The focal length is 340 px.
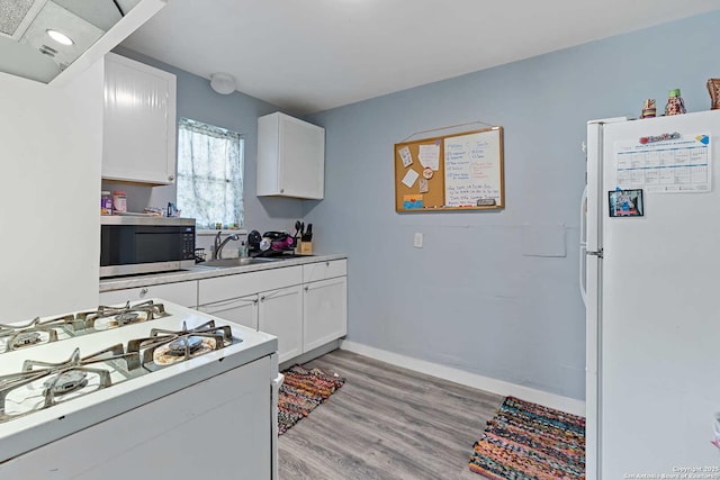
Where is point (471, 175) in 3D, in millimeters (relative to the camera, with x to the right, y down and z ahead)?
(844, -484, 2547)

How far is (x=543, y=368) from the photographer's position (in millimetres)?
2277

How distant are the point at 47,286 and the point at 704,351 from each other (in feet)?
8.08

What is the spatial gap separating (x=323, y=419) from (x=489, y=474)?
97 cm

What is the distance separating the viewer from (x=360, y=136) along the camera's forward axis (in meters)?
3.13

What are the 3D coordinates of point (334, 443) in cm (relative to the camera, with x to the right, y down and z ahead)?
(-14, 113, 187)

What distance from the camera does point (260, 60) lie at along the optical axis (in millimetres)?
2400

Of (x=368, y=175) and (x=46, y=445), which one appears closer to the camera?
(x=46, y=445)

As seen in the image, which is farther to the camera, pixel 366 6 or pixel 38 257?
pixel 366 6

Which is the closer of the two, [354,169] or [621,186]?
[621,186]

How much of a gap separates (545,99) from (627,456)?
204 centimetres

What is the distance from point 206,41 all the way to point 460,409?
2893 mm

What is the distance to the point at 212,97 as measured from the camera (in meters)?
2.75

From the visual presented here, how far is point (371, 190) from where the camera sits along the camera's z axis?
3.07 meters

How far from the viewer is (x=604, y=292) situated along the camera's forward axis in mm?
1399

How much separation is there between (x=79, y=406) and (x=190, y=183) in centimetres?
242

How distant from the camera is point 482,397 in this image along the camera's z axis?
2387 millimetres

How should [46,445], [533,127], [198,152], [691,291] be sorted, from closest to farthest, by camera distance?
[46,445]
[691,291]
[533,127]
[198,152]

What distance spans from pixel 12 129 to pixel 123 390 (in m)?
1.22

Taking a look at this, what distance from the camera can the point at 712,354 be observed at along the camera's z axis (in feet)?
3.98

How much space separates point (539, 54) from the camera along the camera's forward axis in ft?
7.46

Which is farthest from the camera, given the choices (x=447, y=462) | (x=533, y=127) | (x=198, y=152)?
(x=198, y=152)

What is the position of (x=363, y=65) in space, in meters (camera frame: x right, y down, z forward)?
(0.03, -1.27, 2.47)
